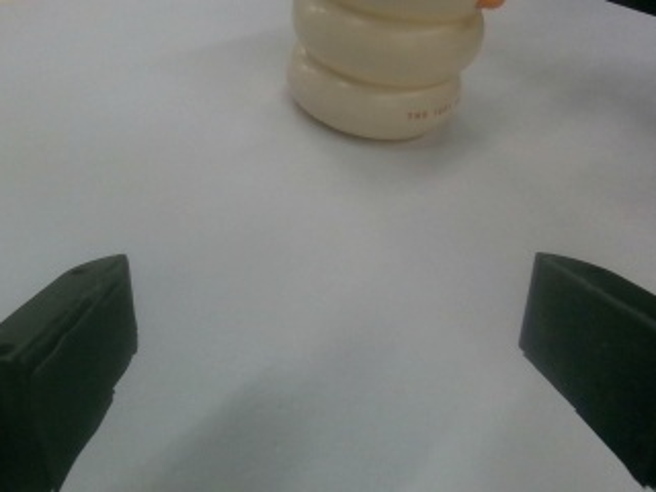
depth of point (386,64)
Answer in a sentence.

Looking through the camera, point (386,64) is about 8.5 inches away.

How much farther off is point (593,150) than point (365,261)? Answer in a sentence.

How much farther point (593,150) is than point (365,261) from the camera: 3.8 inches.

Which lies at the greater depth: point (359,228) or point (87,52)? Answer in a sentence.

For point (359,228) versus point (87,52), the deeper object is point (87,52).

Judging from the image, how far is point (288,306) from point (386,64)? Answer in a sentence.

The segment joining point (288,306) and point (386,64) has a length of 5.0 inches.

Point (160,74) or point (288,306), farther from camera? Answer in a sentence.

From the camera's viewpoint, the farther of point (160,74) and point (288,306) is point (160,74).

What is the direct line distance between point (365,261) and point (359,228)? Answer in a sentence.

From point (365,261) to point (359,228) it is 0.8 inches.

